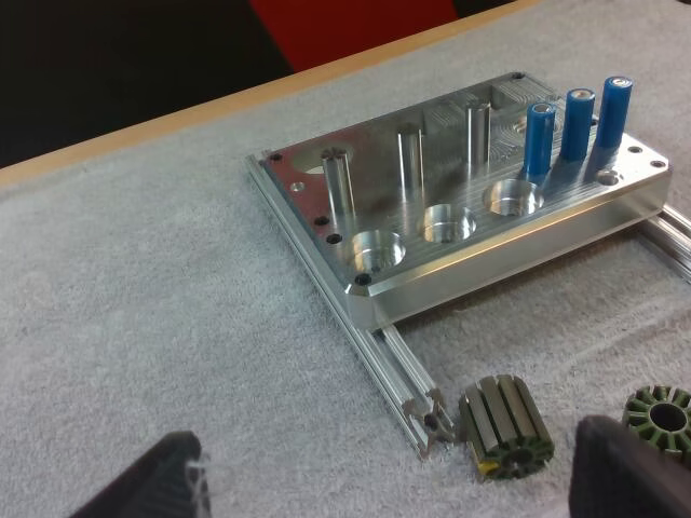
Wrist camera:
[request] How far does the blue cylinder at <618, 86> extend at its longest, in inches? Digits only.
[reply] 2.0
